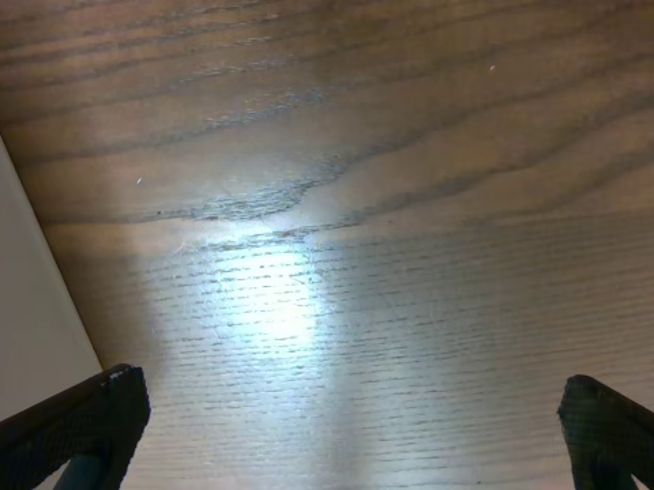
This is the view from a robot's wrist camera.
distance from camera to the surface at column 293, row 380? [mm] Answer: 223 mm.
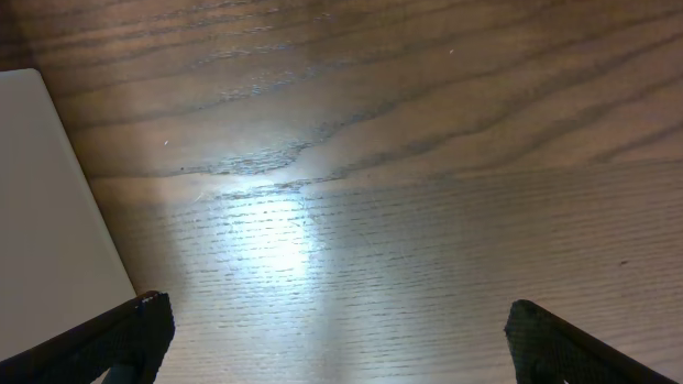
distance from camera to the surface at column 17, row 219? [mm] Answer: 145 mm.
